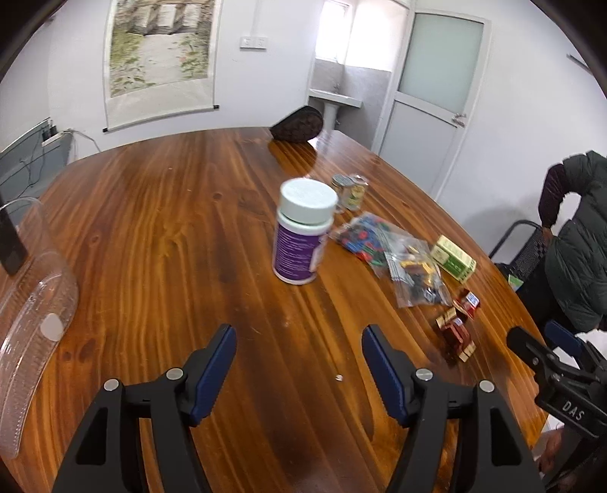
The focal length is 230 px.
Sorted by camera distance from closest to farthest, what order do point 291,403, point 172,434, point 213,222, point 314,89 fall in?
point 172,434, point 291,403, point 213,222, point 314,89

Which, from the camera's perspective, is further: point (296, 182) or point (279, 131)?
point (279, 131)

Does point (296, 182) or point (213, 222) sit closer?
point (296, 182)

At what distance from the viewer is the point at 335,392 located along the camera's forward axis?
16.9 centimetres

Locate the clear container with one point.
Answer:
(36, 303)

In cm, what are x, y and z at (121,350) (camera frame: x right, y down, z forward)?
(-16.1, 7.7, 15.6)

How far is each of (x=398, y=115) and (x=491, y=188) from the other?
994 millimetres

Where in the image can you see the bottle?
(301, 231)

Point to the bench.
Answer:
(170, 227)

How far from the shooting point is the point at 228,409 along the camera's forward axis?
14.7 centimetres

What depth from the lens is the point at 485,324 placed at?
0.24 metres

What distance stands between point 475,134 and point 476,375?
5.302 ft

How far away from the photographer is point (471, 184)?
119.2 centimetres

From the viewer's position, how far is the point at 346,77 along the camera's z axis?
1919 millimetres

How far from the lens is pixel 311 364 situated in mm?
184

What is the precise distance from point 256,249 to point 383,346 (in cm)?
20.0

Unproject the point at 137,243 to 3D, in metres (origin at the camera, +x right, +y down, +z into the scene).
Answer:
(-0.205, -0.028, 0.245)

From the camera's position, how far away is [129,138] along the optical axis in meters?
1.03

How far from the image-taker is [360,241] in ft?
0.94

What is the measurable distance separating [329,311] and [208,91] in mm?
1526
